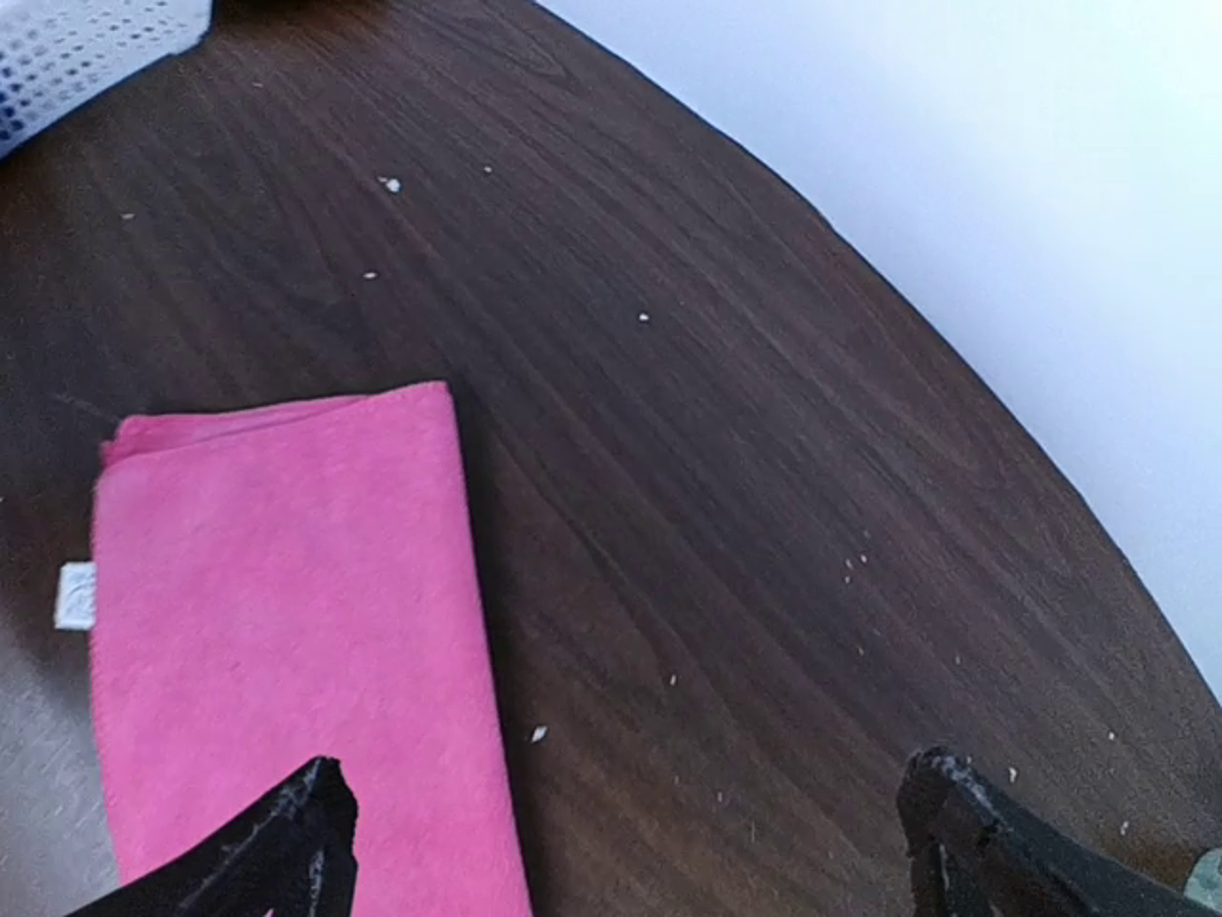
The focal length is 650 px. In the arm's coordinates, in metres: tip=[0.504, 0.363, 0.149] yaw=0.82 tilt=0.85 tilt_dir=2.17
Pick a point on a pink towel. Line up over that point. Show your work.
Pink towel: at (291, 619)
Where the gripper would land: (541, 758)
Offset right in the picture ≈ -0.088 m
Offset up in the picture ≈ 0.042 m
Picture right, in the arm's axes = (cos(yaw), sin(yaw)) = (cos(0.82), sin(0.82)) = (0.682, 0.731)
Picture up, in the arm's axes = (-sin(yaw), cos(yaw)) = (-0.731, 0.682)
Move = offset right × picture right + offset up × picture up = -0.088 × (0.682, 0.731) + 0.042 × (-0.731, 0.682) = (-0.091, -0.036) m
New position = tip + move = (0.504, 0.363) + (-0.091, -0.036) = (0.413, 0.327) m
Distance to move = √((-0.091)² + (-0.036)²) = 0.098 m
Lined up to begin with (within 0.02 m)? 0.098 ≥ 0.02, so no
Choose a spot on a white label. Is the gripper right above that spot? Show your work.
White label: at (79, 577)
Where the gripper would land: (541, 758)
Offset right in the picture ≈ -0.187 m
Offset up in the picture ≈ 0.048 m
Picture right, in the arm's axes = (cos(yaw), sin(yaw)) = (cos(0.82), sin(0.82)) = (0.682, 0.731)
Picture up, in the arm's axes = (-sin(yaw), cos(yaw)) = (-0.731, 0.682)
Move = offset right × picture right + offset up × picture up = -0.187 × (0.682, 0.731) + 0.048 × (-0.731, 0.682) = (-0.163, -0.104) m
New position = tip + move = (0.504, 0.363) + (-0.163, -0.104) = (0.341, 0.259) m
Distance to move = √((-0.163)² + (-0.104)²) = 0.193 m
Lined up (within 0.02 m)? 0.193 ≥ 0.02, so no
